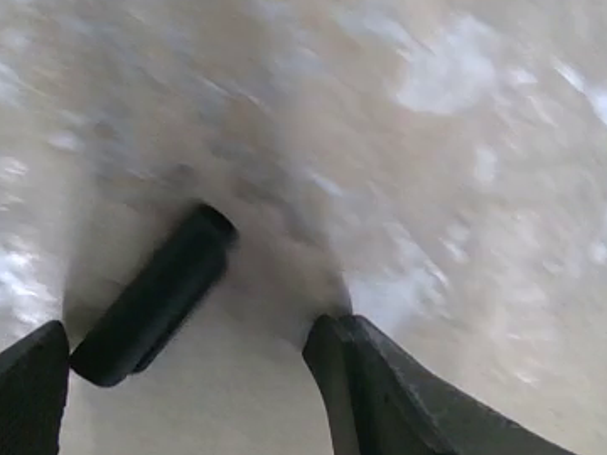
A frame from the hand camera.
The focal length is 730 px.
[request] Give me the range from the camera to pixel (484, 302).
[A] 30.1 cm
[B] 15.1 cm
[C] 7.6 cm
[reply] [B] 15.1 cm
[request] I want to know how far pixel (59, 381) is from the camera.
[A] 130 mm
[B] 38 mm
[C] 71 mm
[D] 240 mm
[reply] [A] 130 mm
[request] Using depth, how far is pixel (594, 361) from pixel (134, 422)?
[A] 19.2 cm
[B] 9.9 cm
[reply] [B] 9.9 cm
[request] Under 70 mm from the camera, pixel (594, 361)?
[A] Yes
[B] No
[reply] [B] No
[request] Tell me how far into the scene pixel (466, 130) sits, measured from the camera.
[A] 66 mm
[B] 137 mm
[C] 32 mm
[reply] [B] 137 mm
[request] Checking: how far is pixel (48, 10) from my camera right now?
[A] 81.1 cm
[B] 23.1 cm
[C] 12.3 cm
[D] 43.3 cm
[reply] [C] 12.3 cm
